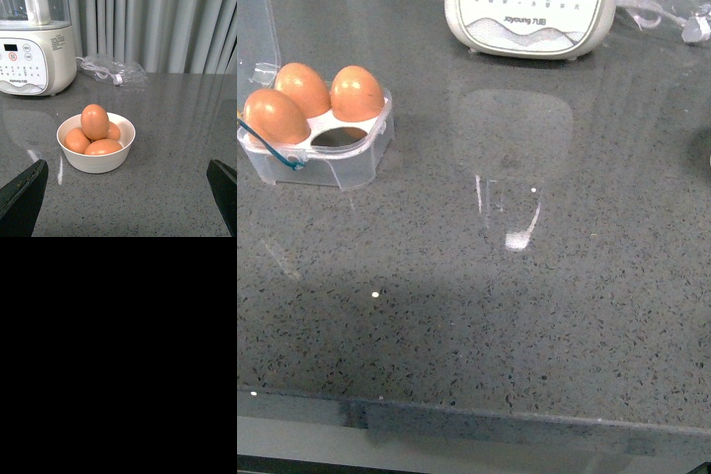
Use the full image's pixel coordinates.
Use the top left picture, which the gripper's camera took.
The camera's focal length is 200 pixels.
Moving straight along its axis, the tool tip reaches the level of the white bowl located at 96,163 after 12.7 centimeters.
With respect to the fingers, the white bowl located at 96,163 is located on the left.
